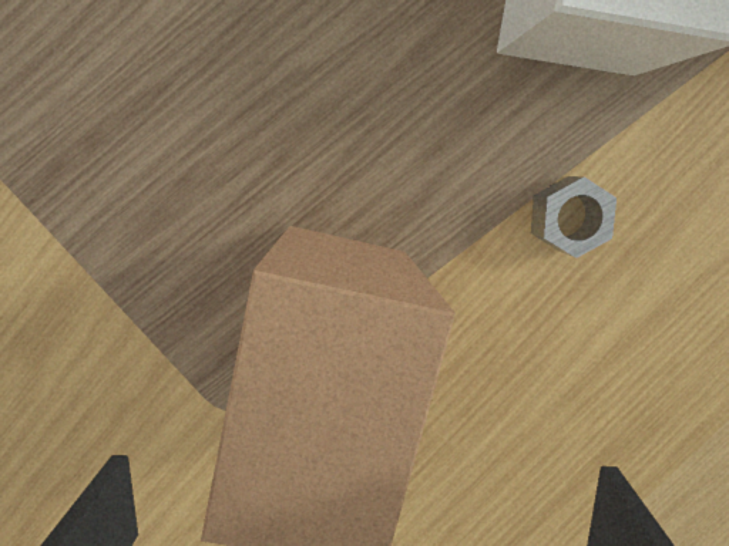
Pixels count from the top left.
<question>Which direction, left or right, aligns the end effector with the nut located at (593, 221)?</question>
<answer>It's right for the nut located at (593, 221).</answer>
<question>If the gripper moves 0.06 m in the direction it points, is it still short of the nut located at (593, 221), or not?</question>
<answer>yes</answer>
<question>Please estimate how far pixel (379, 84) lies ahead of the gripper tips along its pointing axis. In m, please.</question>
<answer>Looks like 0.107 m.</answer>
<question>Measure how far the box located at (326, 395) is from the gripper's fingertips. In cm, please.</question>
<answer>The gap is 2.3 cm.</answer>
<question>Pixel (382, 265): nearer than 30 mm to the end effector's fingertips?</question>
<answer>no</answer>
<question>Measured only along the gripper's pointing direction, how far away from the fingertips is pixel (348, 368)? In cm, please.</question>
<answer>1.4 cm more.</answer>
